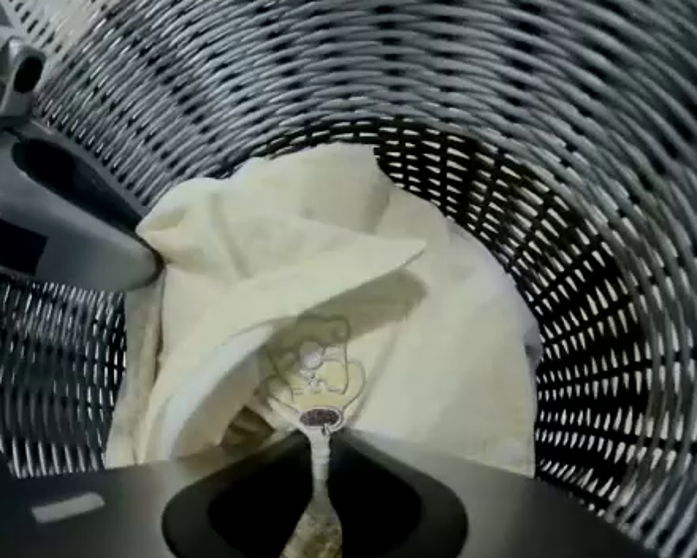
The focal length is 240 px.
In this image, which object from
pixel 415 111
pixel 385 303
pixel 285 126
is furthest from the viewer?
pixel 285 126

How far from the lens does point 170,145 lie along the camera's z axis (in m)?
0.144

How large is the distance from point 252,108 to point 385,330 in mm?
173

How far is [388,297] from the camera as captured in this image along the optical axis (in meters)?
0.107

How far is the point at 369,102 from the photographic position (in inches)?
5.41

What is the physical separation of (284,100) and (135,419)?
0.698ft

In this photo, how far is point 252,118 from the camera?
6.01 inches

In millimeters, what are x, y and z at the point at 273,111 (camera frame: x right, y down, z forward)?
(-51, -121, 151)

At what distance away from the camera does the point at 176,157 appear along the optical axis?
15.3 centimetres

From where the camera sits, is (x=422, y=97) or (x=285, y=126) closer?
(x=422, y=97)

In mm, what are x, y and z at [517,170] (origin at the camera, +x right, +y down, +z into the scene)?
(91, -60, 113)

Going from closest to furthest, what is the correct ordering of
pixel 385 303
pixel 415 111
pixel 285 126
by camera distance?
pixel 385 303
pixel 415 111
pixel 285 126

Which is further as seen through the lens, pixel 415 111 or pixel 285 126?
pixel 285 126

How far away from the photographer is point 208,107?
13.7cm

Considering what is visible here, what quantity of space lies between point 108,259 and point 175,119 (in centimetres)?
12.8

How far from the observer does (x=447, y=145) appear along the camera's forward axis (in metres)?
0.133

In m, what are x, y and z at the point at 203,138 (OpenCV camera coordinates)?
(-0.106, -0.110, 0.153)

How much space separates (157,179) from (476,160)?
225 millimetres

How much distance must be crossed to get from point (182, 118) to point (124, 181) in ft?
0.219

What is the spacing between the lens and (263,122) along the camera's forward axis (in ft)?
0.515

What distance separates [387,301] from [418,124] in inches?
4.39

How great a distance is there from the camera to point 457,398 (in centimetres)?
9.2

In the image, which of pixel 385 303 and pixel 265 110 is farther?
pixel 265 110
